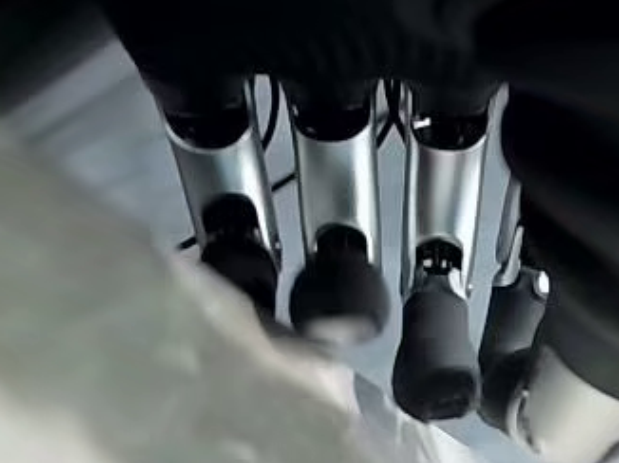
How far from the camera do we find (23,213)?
71mm

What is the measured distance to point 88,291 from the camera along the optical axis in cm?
6.8

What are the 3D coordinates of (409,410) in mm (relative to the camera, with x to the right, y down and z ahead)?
(21, 38, 119)

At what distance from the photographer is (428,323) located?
0.421ft

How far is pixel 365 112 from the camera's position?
12.8cm

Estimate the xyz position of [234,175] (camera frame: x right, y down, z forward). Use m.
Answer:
(-0.015, -0.011, 0.132)

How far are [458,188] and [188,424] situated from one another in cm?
8.7

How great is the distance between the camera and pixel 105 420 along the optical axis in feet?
0.179

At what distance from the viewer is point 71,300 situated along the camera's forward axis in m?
0.065

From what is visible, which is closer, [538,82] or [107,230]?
[538,82]

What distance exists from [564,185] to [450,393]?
0.064 meters

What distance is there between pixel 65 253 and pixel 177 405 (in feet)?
0.066

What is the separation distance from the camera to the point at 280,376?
95 millimetres

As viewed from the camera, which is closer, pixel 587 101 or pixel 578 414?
pixel 587 101

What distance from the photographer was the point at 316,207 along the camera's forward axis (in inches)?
5.61

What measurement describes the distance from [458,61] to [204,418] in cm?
4.9

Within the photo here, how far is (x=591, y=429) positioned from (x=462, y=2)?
7.2cm

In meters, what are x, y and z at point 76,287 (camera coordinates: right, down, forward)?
(-0.024, 0.006, 0.067)

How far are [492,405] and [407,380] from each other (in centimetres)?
2.1

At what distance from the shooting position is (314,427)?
0.091m
